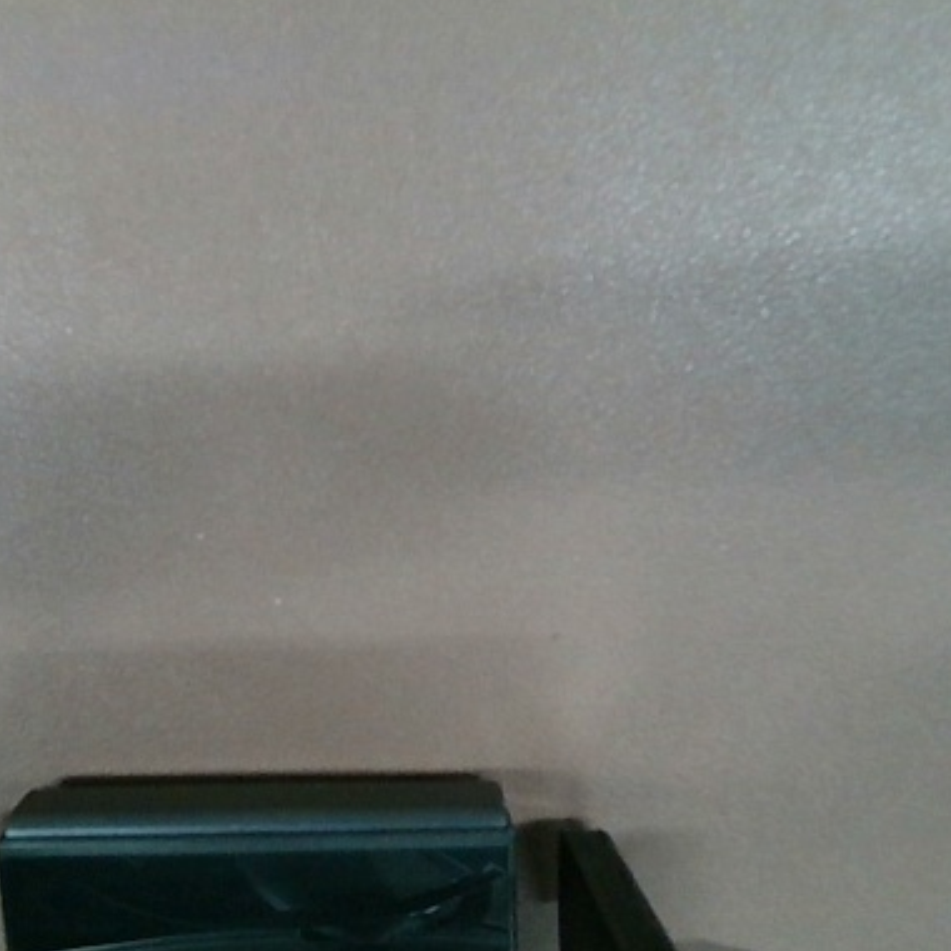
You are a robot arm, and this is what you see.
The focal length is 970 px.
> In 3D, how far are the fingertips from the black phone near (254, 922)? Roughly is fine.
3 centimetres
